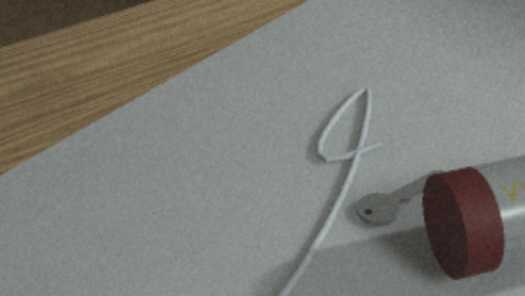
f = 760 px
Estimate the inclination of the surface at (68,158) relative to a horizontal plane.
0°
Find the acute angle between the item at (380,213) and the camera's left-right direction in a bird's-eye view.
42°
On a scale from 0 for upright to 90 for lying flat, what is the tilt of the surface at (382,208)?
90°
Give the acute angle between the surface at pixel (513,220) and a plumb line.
37°
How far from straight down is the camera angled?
53°
